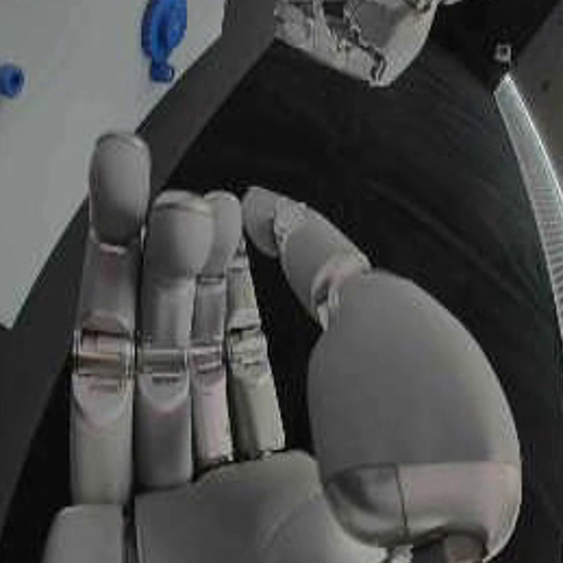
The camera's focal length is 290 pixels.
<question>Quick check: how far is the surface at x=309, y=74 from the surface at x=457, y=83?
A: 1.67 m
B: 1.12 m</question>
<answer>A</answer>
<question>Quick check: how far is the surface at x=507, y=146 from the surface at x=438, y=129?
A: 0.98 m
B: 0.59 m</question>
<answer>A</answer>
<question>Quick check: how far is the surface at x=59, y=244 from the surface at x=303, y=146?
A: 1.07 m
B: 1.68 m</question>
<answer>A</answer>
